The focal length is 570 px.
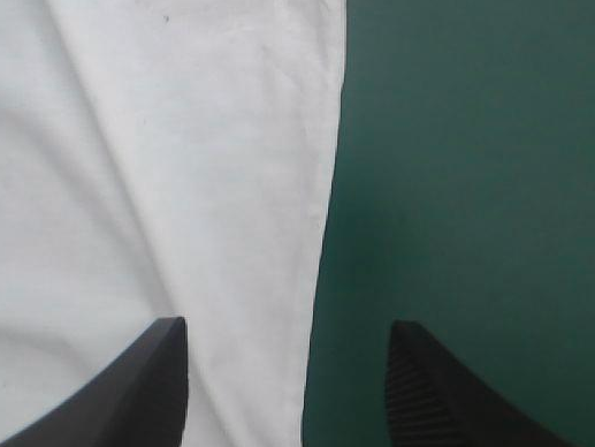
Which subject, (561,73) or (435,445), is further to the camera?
(561,73)

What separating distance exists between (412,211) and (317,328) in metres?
0.073

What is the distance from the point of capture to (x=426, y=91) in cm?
26.7

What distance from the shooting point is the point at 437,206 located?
0.271 meters

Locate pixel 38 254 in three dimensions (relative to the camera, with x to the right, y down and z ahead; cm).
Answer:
(-12.8, 1.5, 27.9)

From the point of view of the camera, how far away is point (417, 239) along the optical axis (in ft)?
0.894

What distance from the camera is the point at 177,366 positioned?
111 mm

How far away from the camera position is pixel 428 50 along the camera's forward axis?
10.47 inches

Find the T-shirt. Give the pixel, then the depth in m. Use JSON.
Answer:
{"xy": [144, 157], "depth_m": 0.261}

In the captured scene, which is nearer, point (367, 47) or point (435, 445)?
point (435, 445)

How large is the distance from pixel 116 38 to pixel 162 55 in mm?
24

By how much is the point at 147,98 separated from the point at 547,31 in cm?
18.6

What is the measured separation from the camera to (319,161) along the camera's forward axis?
0.881 ft

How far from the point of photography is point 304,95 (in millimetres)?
265

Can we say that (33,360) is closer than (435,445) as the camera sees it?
No

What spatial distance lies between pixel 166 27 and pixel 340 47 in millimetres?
84

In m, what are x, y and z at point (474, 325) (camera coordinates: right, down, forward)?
(0.084, 0.048, 0.275)

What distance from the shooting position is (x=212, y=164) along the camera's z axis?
26.3 centimetres
